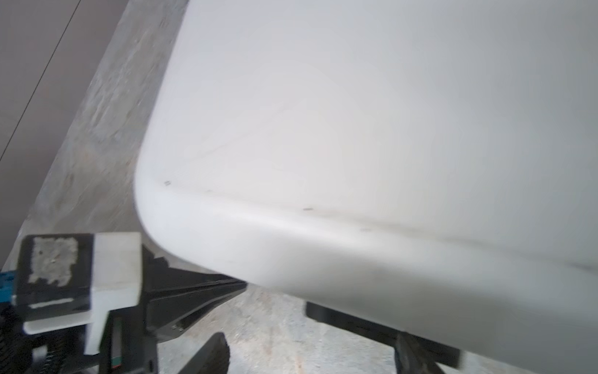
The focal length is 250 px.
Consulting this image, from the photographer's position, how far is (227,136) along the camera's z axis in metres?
0.108

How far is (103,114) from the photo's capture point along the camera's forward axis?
517 mm

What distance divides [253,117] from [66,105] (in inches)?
27.16

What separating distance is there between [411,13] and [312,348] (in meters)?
0.296

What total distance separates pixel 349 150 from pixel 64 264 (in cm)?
15.2

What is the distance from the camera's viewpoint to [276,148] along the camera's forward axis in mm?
98

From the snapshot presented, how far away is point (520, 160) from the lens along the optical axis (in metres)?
0.075

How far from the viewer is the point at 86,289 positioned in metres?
0.124

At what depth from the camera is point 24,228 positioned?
503 mm

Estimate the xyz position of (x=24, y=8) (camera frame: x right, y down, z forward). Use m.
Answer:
(-0.523, -0.320, 0.514)

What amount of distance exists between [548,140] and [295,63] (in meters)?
0.092

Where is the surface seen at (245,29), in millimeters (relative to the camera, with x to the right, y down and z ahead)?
(-25, -69, 123)

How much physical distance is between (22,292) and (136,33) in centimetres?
59.9

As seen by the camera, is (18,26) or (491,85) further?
(18,26)

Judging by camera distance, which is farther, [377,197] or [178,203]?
[178,203]

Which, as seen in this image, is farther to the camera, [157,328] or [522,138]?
[157,328]

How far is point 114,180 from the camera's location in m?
0.454

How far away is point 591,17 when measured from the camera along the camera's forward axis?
0.080m

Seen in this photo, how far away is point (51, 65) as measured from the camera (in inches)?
21.64

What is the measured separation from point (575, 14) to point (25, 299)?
0.244 meters

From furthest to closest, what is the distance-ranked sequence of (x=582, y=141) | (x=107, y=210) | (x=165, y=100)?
(x=107, y=210), (x=165, y=100), (x=582, y=141)

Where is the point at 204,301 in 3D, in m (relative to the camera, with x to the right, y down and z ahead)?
(-0.080, 0.092, 0.206)

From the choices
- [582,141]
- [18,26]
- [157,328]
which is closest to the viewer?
[582,141]
